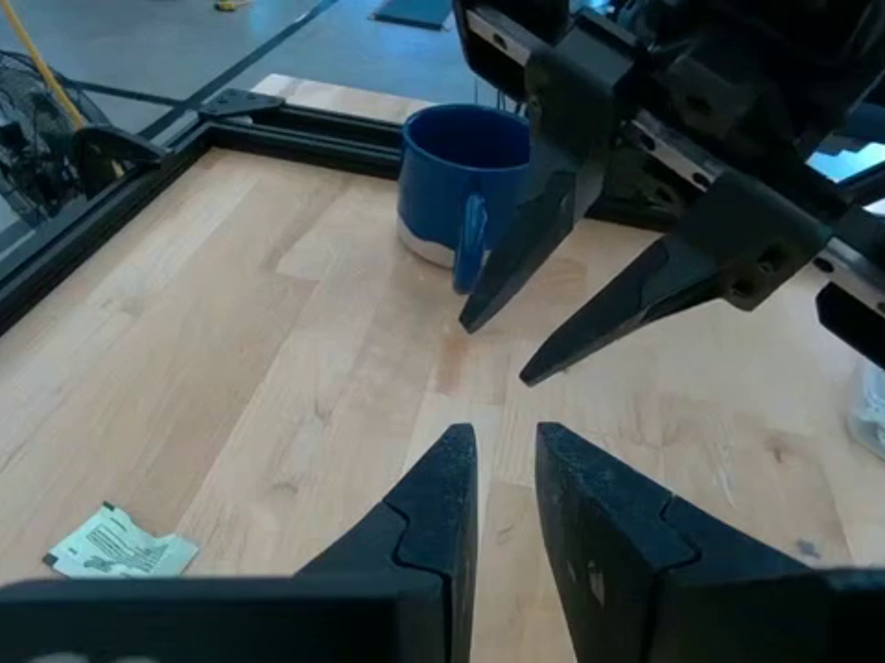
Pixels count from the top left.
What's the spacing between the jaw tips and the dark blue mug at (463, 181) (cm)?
29.8
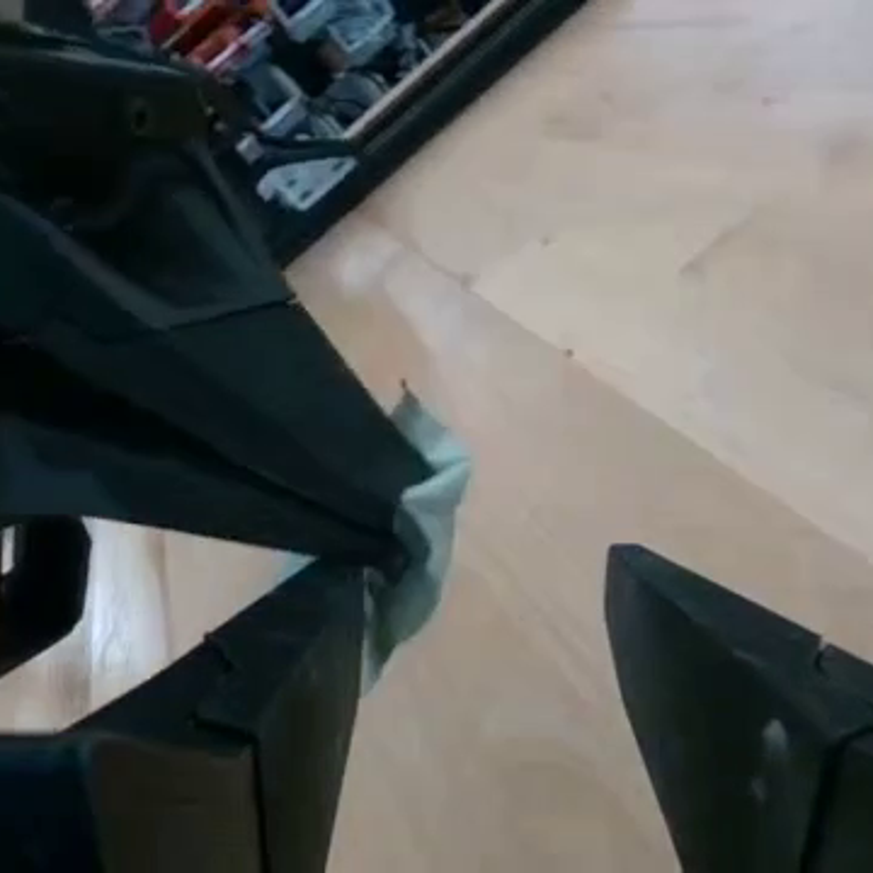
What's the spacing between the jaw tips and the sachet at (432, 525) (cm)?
1.3
